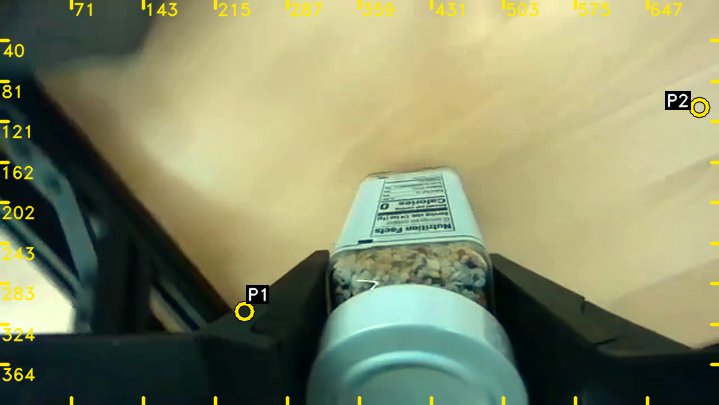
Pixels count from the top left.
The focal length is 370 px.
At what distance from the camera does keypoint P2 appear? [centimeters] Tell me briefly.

Maybe 14.9 centimetres.

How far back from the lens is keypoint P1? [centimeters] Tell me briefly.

Depth: 6.8 centimetres.

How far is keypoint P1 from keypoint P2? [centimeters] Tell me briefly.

About 19.0 centimetres.

